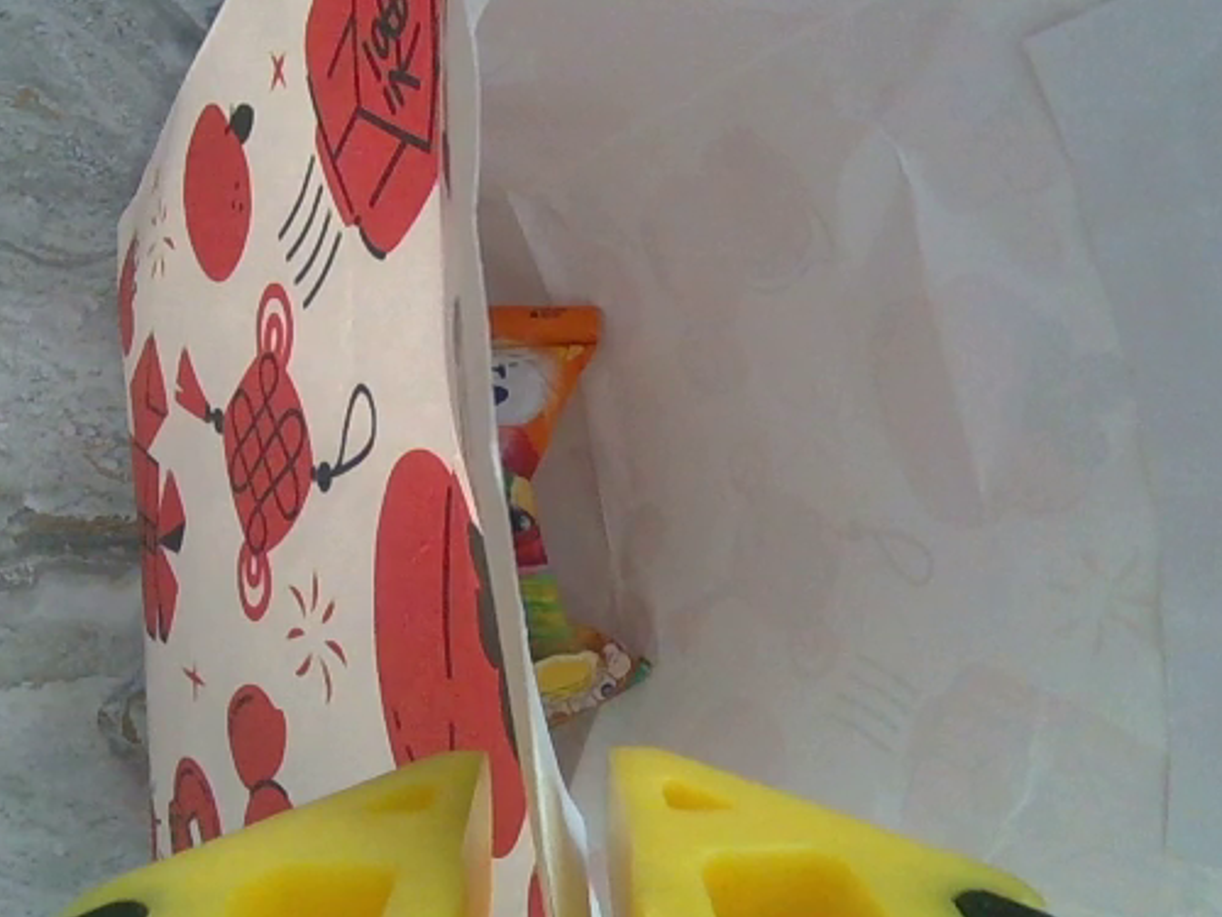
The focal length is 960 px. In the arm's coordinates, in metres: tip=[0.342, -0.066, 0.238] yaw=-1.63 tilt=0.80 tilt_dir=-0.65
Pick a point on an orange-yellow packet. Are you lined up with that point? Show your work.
Orange-yellow packet: at (543, 346)
Spot straight below the gripper: (370, 744)
Error right in the picture ≈ 0.089 m
Error up in the picture ≈ 0.098 m
Picture right, in the arm's axes = (cos(yaw), sin(yaw)) = (cos(-1.63), sin(-1.63)) = (-0.059, -0.998)
Picture up, in the arm's axes = (-sin(yaw), cos(yaw)) = (0.998, -0.059)
Move = error right · picture right + error up · picture up = 0.089 · (-0.059, -0.998) + 0.098 · (0.998, -0.059) = (0.093, -0.095) m
Target = tip + move = (0.342, -0.066) + (0.093, -0.095) = (0.435, -0.161) m
Length of the move = √(0.093² + (-0.095)²) = 0.133 m
Lined up (within 0.02 m)? 0.133 ≥ 0.02, so no
